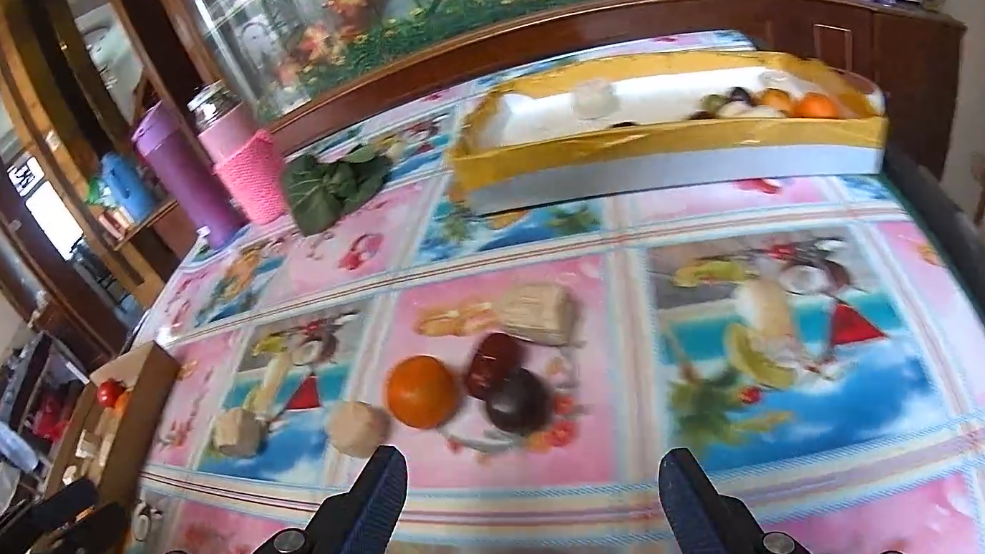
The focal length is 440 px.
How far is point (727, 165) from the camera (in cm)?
23.6
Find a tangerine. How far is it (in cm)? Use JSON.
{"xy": [424, 393], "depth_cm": 18.3}
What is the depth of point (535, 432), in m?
0.179
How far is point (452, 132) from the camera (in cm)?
42.9
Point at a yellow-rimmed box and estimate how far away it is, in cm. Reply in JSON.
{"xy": [523, 151], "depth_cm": 24.3}
